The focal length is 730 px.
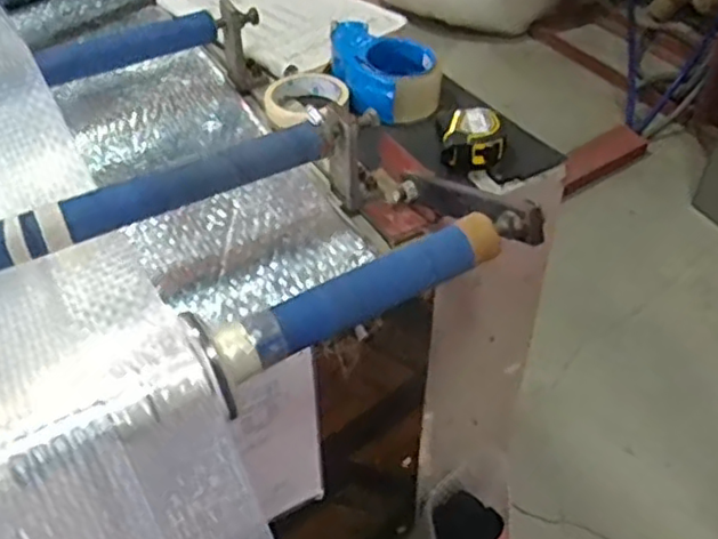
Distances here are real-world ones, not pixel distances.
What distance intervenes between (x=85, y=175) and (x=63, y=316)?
0.139 meters

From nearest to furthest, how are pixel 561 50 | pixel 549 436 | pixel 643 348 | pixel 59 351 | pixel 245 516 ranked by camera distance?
1. pixel 245 516
2. pixel 59 351
3. pixel 549 436
4. pixel 643 348
5. pixel 561 50

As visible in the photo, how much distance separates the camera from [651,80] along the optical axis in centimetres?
228.4

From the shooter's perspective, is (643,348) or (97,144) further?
(643,348)

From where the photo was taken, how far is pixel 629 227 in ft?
6.325

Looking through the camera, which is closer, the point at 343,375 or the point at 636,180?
the point at 343,375

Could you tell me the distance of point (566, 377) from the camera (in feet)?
4.810

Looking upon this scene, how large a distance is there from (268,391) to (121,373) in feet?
0.805

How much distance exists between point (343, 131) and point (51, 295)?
0.283 meters

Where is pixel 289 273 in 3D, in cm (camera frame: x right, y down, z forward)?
(-6.2, 0.4, 64.5)

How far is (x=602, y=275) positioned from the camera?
185.3cm

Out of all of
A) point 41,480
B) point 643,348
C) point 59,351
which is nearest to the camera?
point 41,480

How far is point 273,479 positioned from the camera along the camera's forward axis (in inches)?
30.84

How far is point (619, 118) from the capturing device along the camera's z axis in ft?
7.383

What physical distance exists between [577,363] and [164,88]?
100.4cm

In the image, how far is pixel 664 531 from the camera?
128.0 centimetres

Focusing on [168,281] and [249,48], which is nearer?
[168,281]

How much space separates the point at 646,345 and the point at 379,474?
2.949 ft

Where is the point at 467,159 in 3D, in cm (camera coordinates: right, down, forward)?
(10.8, -11.0, 74.0)

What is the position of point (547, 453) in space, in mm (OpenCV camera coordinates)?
(344, 337, 1347)

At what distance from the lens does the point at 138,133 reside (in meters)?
0.814

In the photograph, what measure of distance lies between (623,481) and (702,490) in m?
0.142

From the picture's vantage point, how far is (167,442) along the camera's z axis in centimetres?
44.9
